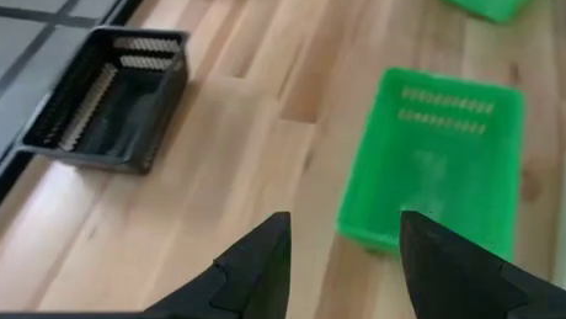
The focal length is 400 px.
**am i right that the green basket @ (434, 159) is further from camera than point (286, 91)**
no

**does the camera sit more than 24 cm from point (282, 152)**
yes

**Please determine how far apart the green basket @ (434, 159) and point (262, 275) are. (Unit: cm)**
It's about 31.3 cm.

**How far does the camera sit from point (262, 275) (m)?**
0.069 m.

